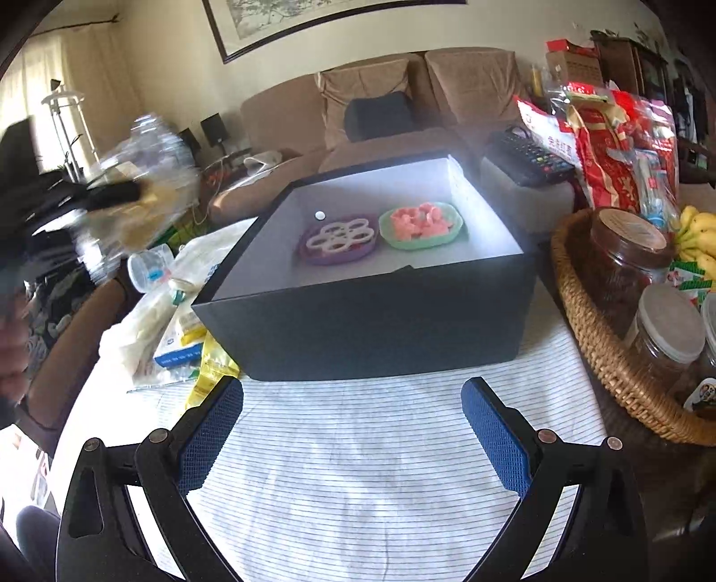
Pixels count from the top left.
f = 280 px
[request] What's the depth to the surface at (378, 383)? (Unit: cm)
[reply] 24.9 centimetres.
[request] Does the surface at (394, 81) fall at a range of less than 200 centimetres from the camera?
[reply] yes
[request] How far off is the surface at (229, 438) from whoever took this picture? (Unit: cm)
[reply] The surface at (229, 438) sits about 23.9 centimetres away.
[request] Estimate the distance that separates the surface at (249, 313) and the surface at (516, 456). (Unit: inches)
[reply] The distance is about 7.9 inches.
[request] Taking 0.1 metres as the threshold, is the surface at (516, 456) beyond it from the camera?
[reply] no
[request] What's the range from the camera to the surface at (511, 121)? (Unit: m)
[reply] That's 1.044 metres.
